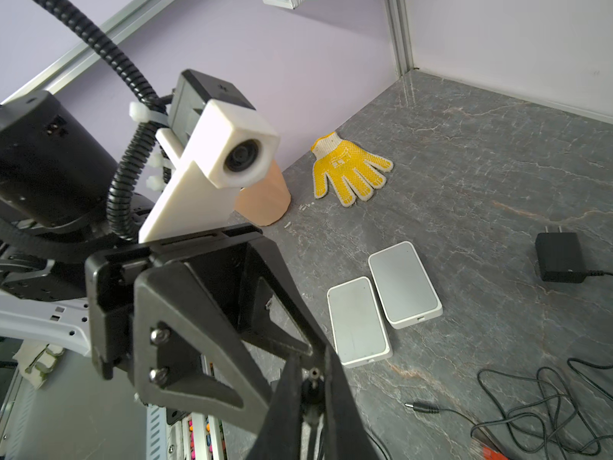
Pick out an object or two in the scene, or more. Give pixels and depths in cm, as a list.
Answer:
- small black barrel plug (312, 384): 7.9 cm

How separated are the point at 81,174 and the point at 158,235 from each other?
0.063 m

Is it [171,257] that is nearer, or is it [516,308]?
[171,257]

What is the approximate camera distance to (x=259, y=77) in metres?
0.565

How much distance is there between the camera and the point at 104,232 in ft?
0.558

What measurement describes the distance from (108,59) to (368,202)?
1.398 feet

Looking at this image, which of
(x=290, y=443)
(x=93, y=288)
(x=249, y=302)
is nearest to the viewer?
(x=290, y=443)

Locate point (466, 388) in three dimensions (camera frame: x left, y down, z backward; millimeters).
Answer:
(-177, 164, -288)

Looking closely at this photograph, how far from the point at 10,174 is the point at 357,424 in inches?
7.39

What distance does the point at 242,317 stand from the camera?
171 mm

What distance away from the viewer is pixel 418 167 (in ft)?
1.562

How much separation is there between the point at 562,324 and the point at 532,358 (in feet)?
0.158

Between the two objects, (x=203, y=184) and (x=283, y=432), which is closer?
(x=283, y=432)

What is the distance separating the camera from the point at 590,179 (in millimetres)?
337

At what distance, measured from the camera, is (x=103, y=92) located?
473 mm

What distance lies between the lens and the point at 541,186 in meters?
0.361

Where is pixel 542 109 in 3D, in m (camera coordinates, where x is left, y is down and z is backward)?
(-0.399, -0.192, -0.424)

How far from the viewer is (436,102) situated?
1.791 ft
